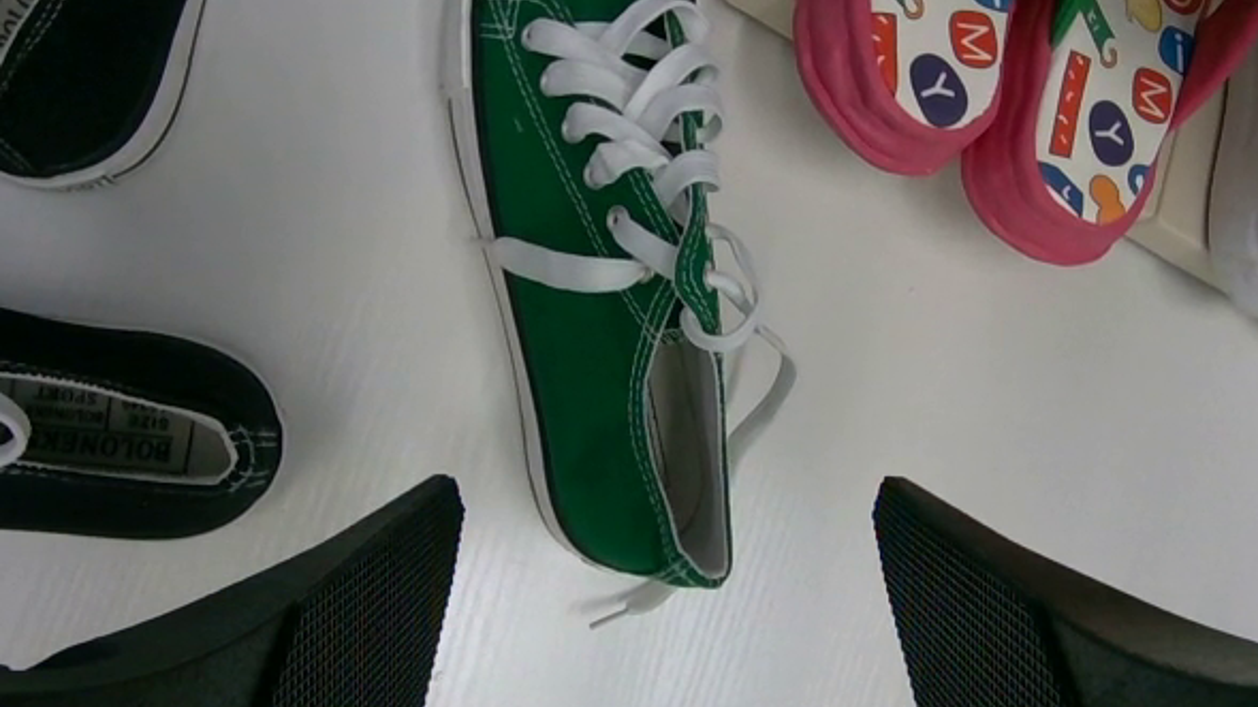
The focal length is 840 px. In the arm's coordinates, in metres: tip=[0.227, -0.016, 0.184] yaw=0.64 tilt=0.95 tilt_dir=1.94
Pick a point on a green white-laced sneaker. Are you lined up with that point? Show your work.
Green white-laced sneaker: pixel (582, 77)
Spot straight below the gripper: (507, 455)
Offset right in the image ≈ 0.012 m
Offset up in the image ≈ 0.120 m
Image right, in the arm's axes = (cos(yaw), sin(yaw)) = (cos(0.64), sin(0.64)) = (0.802, 0.597)
Image up, in the arm's axes = (-sin(yaw), cos(yaw)) = (-0.597, 0.802)
Move = offset right × image right + offset up × image up = 0.012 × (0.802, 0.597) + 0.120 × (-0.597, 0.802) = (-0.062, 0.103) m
Target = tip + move = (0.227, -0.016) + (-0.062, 0.103) = (0.165, 0.087) m
Distance to move = √((-0.062)² + 0.103²) = 0.120 m
Lined up (within 0.02 m)? 0.120 ≥ 0.02, so no
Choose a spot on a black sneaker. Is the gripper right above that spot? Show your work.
Black sneaker: pixel (135, 432)
Spot straight below the gripper: (507, 455)
Offset right in the image ≈ -0.116 m
Offset up in the image ≈ 0.009 m
Image right, in the arm's axes = (cos(yaw), sin(yaw)) = (cos(0.64), sin(0.64)) = (0.802, 0.597)
Image up, in the arm's axes = (-sin(yaw), cos(yaw)) = (-0.597, 0.802)
Move = offset right × image right + offset up × image up = -0.116 × (0.802, 0.597) + 0.009 × (-0.597, 0.802) = (-0.098, -0.062) m
Target = tip + move = (0.227, -0.016) + (-0.098, -0.062) = (0.129, -0.078) m
Distance to move = √((-0.098)² + (-0.062)²) = 0.116 m
Lined up (within 0.02 m)? 0.116 ≥ 0.02, so no
